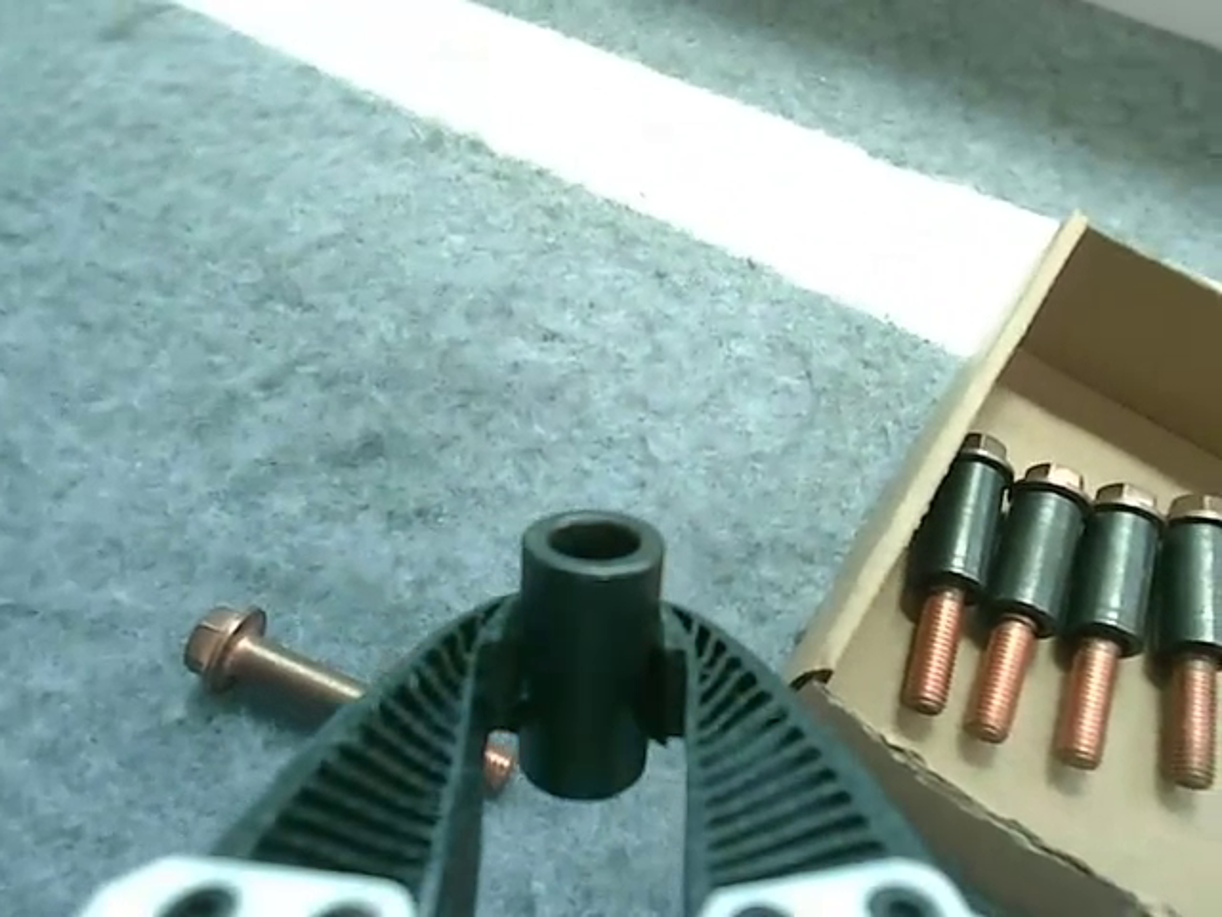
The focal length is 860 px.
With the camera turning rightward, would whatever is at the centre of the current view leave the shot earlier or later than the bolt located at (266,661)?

later

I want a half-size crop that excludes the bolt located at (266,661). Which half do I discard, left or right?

left

